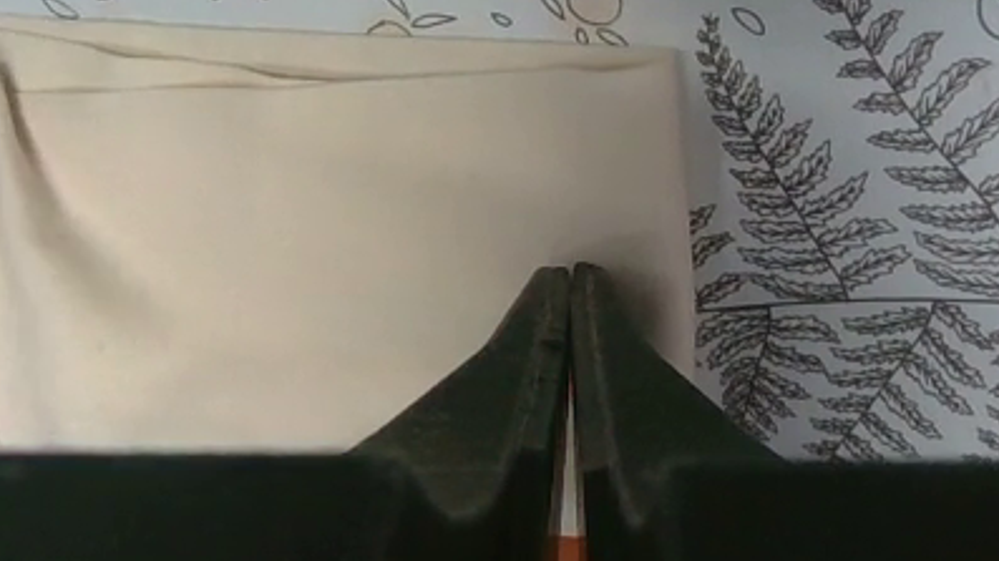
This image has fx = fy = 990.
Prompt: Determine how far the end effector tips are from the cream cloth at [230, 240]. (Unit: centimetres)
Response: Roughly 6.1 centimeters.

